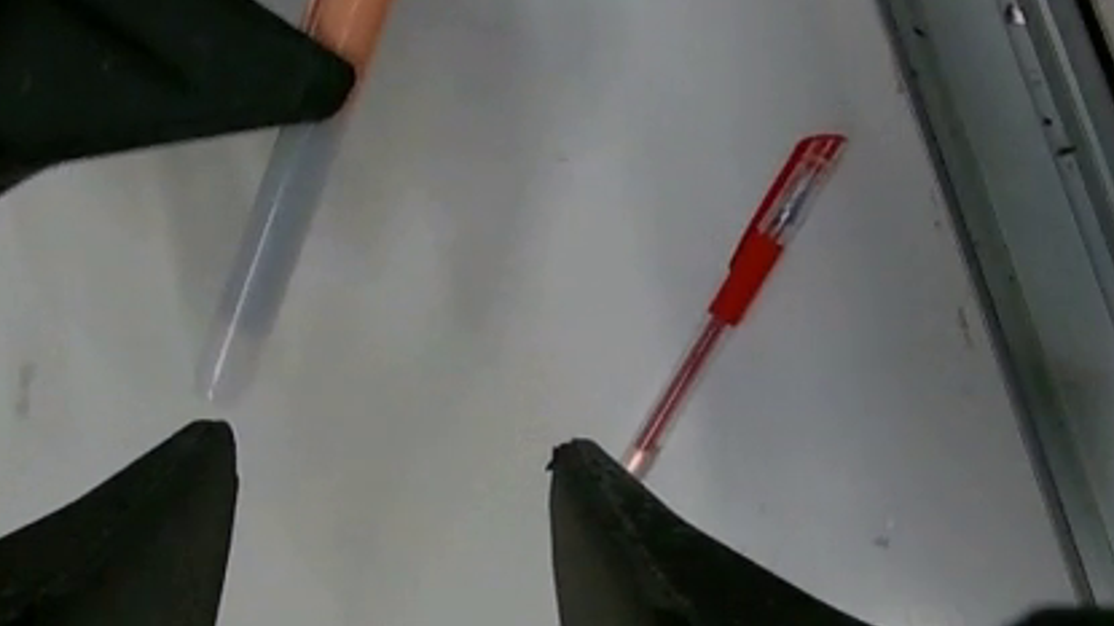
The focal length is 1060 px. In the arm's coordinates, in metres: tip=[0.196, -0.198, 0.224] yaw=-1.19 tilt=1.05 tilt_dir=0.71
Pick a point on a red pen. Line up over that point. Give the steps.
Red pen: at (814, 157)
Going straight down, the gripper lands at: (741, 442)
Offset right in the picture ≈ 0.025 m
Offset up in the picture ≈ 0.088 m
Picture right, in the arm's axes = (cos(yaw), sin(yaw)) = (cos(-1.19), sin(-1.19)) = (0.372, -0.928)
Picture up, in the arm's axes = (-sin(yaw), cos(yaw)) = (0.928, 0.372)
Move = offset right * picture right + offset up * picture up = 0.025 * (0.372, -0.928) + 0.088 * (0.928, 0.372) = (0.091, 0.010) m
Target = tip + move = (0.196, -0.198) + (0.091, 0.010) = (0.287, -0.188) m
Length of the move = sqrt(0.091^2 + 0.010^2) = 0.092 m
Lined up already (within 0.02 m)? 0.092 >= 0.02, so no
